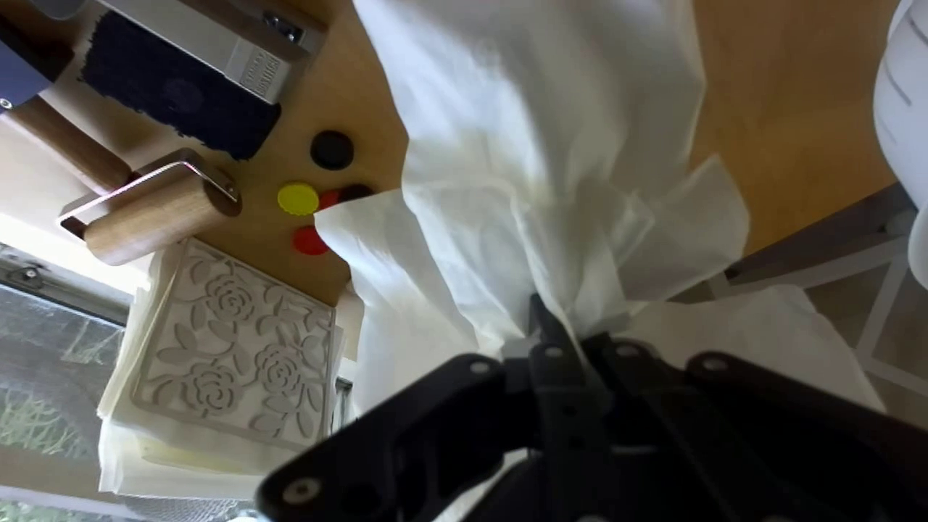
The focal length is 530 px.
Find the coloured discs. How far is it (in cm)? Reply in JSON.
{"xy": [298, 199], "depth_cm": 43.2}
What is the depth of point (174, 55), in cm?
31.7
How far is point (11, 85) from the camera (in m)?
0.31
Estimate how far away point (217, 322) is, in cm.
42.1
